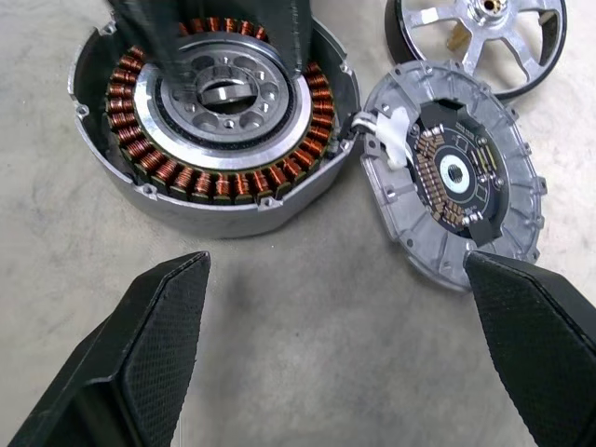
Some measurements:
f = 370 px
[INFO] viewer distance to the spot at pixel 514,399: 75 millimeters
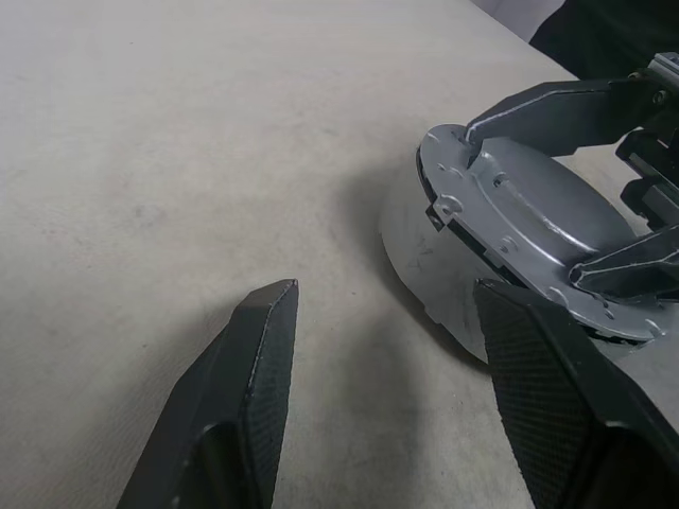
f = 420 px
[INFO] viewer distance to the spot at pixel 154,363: 93 millimeters
